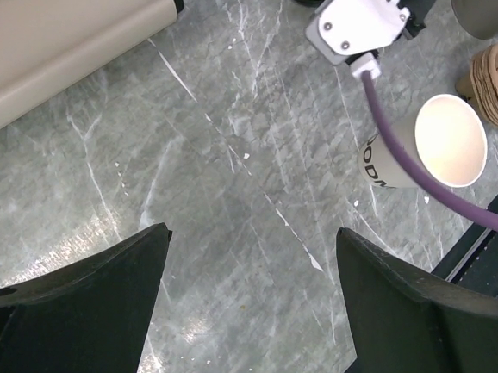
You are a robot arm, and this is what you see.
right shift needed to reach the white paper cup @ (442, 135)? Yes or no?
yes
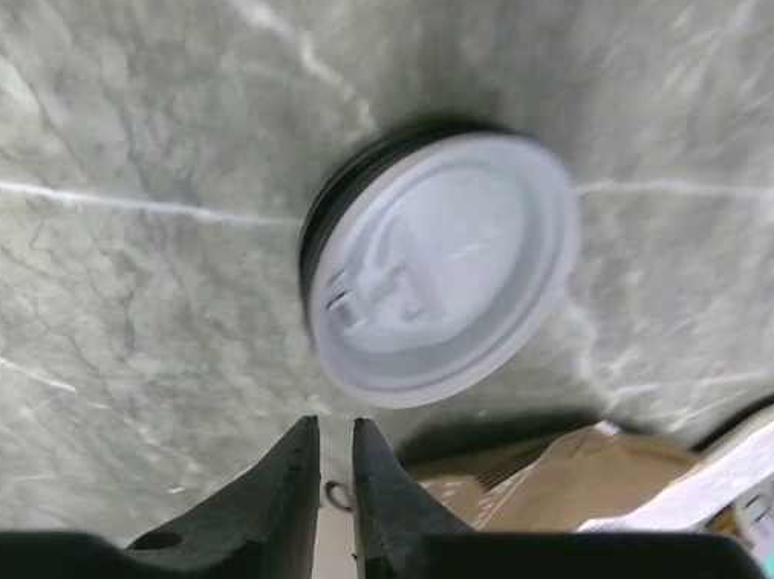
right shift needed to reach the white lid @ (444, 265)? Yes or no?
yes
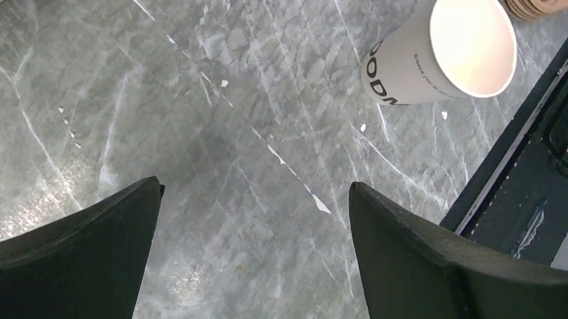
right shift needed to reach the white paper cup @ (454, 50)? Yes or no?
yes
